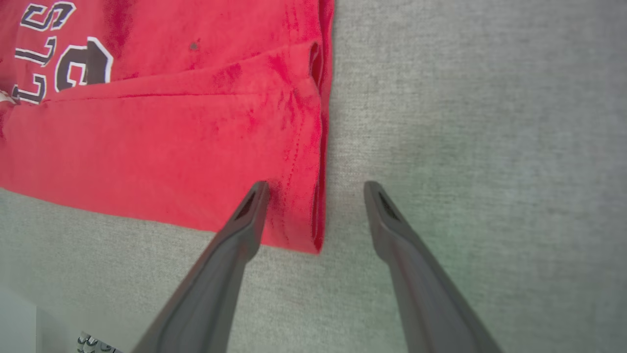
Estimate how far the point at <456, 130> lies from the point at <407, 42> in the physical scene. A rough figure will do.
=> 4 cm
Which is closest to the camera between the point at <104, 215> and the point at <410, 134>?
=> The point at <410, 134>
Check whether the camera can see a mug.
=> No
